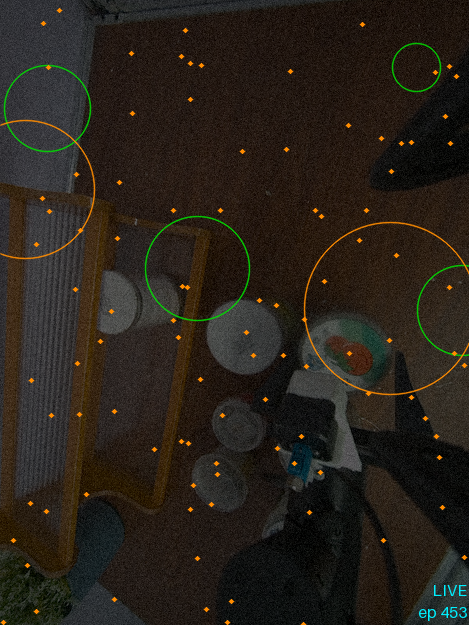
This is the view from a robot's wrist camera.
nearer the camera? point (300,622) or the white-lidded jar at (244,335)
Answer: Of point (300,622) and the white-lidded jar at (244,335), the one in front from the camera's view is point (300,622).
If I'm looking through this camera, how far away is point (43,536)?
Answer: Point (43,536) sits 37.1 centimeters from the camera.
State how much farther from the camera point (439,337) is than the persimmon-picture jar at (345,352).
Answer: The front-to-back separation from the persimmon-picture jar at (345,352) back to point (439,337) is 4.1 centimeters.
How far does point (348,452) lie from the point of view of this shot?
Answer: From where the picture was taken, point (348,452) is about 18.5 centimeters away.
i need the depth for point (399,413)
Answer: Along the camera's viewing axis, point (399,413) is 20.9 centimeters out.
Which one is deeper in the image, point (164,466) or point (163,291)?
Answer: Of the pair point (163,291) and point (164,466), the one farther out is point (164,466).
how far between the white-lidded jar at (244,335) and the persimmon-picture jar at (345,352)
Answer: distance from the white-lidded jar at (244,335) to the persimmon-picture jar at (345,352) is roughly 10.1 centimeters
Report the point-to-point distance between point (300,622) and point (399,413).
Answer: Point (399,413) lies at a distance from point (300,622) of about 14.6 centimeters.
